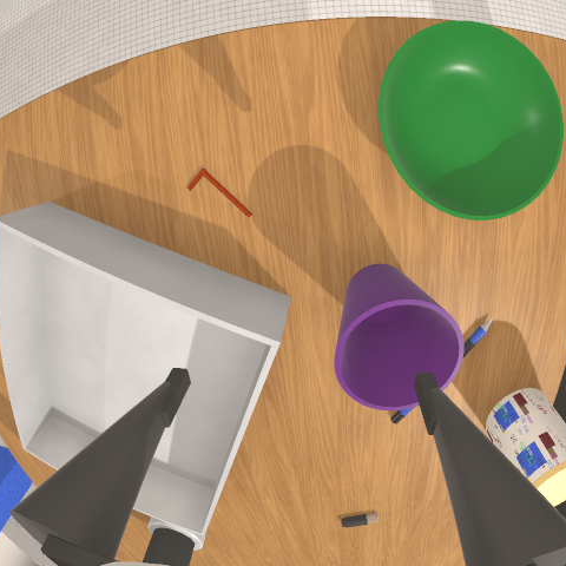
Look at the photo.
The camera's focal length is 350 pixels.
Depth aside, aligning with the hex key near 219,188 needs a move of 0.067 meters left and 0.055 meters up.
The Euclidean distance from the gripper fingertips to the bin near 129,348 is 0.237 meters.
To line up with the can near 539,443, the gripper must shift right.
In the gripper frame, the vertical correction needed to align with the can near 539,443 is 0.134 meters down.
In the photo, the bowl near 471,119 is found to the right of the gripper.
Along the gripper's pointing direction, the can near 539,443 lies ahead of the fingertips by 0.061 meters.
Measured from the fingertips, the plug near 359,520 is 0.362 meters away.
